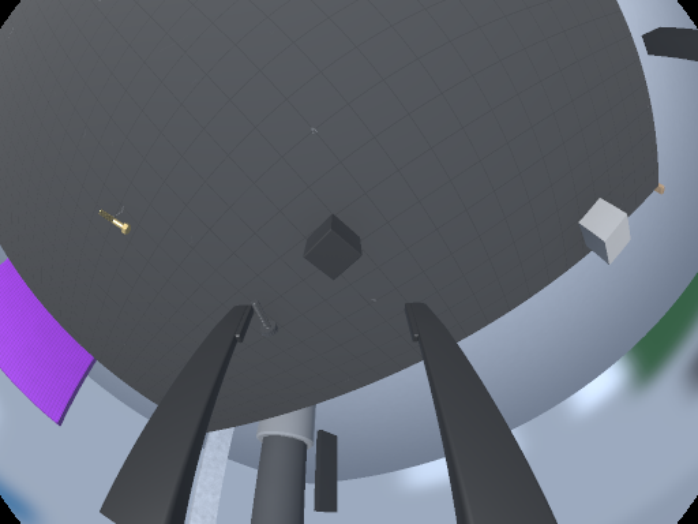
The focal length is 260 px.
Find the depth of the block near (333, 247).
about 144 mm

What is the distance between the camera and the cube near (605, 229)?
about 135 mm

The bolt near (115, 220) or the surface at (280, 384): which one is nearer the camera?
the bolt near (115, 220)

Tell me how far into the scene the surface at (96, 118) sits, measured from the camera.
about 106 mm

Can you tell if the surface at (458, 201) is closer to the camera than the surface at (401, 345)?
yes

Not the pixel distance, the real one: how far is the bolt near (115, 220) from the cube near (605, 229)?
about 390 mm

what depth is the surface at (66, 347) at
about 524 mm

